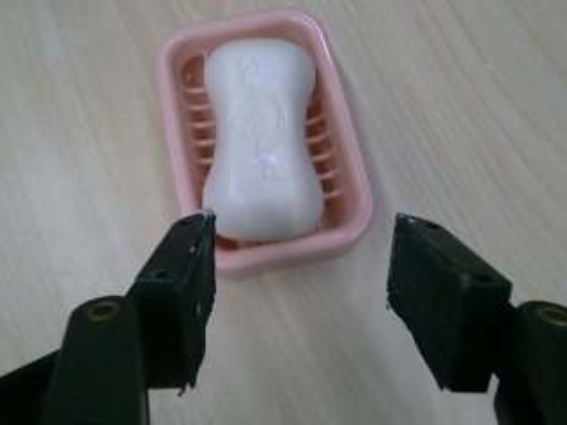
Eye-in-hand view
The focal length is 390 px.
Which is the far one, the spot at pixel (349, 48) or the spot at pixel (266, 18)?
spot at pixel (349, 48)
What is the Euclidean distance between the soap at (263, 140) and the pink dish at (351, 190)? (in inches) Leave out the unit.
1.9
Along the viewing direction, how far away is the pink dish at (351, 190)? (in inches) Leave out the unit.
7.1
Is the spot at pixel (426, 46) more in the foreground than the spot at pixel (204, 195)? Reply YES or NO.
NO.
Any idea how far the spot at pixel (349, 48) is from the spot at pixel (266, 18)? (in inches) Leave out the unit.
2.2
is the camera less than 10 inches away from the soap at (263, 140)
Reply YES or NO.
YES.
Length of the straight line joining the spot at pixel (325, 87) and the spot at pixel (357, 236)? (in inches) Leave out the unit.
3.0
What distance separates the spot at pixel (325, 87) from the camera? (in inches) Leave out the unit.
7.5
